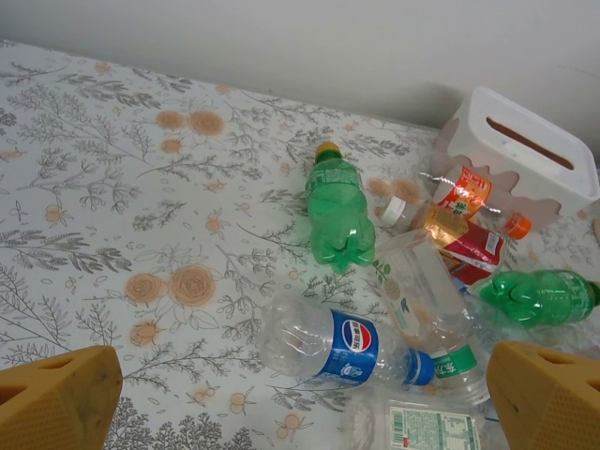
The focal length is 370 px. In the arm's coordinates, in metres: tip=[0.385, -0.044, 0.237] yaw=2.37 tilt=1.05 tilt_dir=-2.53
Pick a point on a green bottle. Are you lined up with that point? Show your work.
Green bottle: pixel (342, 238)
Where the gripper would land, going straight down: (213, 430)
Error right in the picture ≈ 0.093 m
Error up in the picture ≈ 0.149 m
Picture right, in the arm's axes = (cos(yaw), sin(yaw)) = (cos(2.37), sin(2.37)) = (-0.717, 0.697)
Picture up, in the arm's axes = (-sin(yaw), cos(yaw)) = (-0.697, -0.717)
Move = error right × picture right + error up × picture up = 0.093 × (-0.717, 0.697) + 0.149 × (-0.697, -0.717) = (-0.171, -0.042) m
New position = tip + move = (0.385, -0.044) + (-0.171, -0.042) = (0.214, -0.086) m
Length of the move = √((-0.171)² + (-0.042)²) = 0.176 m
Lined up (within 0.02 m)? 0.176 ≥ 0.02, so no
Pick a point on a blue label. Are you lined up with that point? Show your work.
Blue label: pixel (351, 363)
Where the gripper would land, going straight down: (213, 430)
Error right in the picture ≈ 0.095 m
Error up in the picture ≈ 0.043 m
Picture right, in the arm's axes = (cos(yaw), sin(yaw)) = (cos(2.37), sin(2.37)) = (-0.717, 0.697)
Picture up, in the arm's axes = (-sin(yaw), cos(yaw)) = (-0.697, -0.717)
Move = error right × picture right + error up × picture up = 0.095 × (-0.717, 0.697) + 0.043 × (-0.697, -0.717) = (-0.098, 0.035) m
New position = tip + move = (0.385, -0.044) + (-0.098, 0.035) = (0.287, -0.009) m
Length of the move = √((-0.098)² + 0.035²) = 0.104 m
Lined up (within 0.02 m)? 0.104 ≥ 0.02, so no
